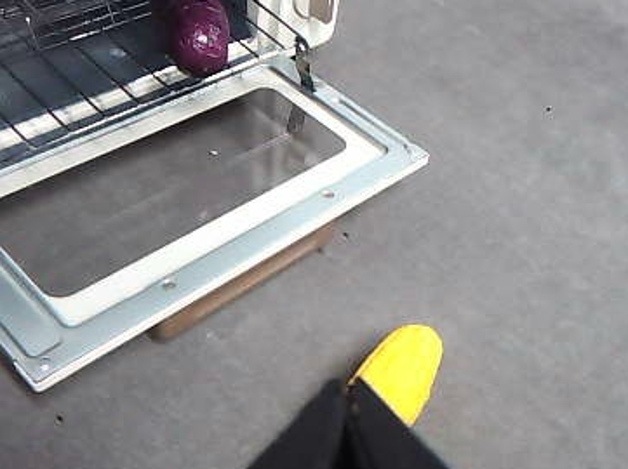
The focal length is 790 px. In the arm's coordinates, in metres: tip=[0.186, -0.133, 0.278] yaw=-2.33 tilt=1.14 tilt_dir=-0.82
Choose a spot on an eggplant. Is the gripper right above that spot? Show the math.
Eggplant: at (193, 7)
Where the gripper would land: below the picture
Offset right in the picture ≈ -0.075 m
Offset up in the picture ≈ 0.366 m
Picture right, in the arm's axes = (cos(yaw), sin(yaw)) = (cos(-2.33), sin(-2.33)) = (-0.688, -0.725)
Picture up, in the arm's axes = (-sin(yaw), cos(yaw)) = (0.725, -0.688)
Move = offset right × picture right + offset up × picture up = -0.075 × (-0.688, -0.725) + 0.366 × (0.725, -0.688) = (0.317, -0.197) m
Target = tip + move = (0.186, -0.133) + (0.317, -0.197) = (0.503, -0.330) m
Distance to move = √(0.317² + (-0.197)²) = 0.373 m
Lined up (within 0.02 m)? 0.373 ≥ 0.02, so no
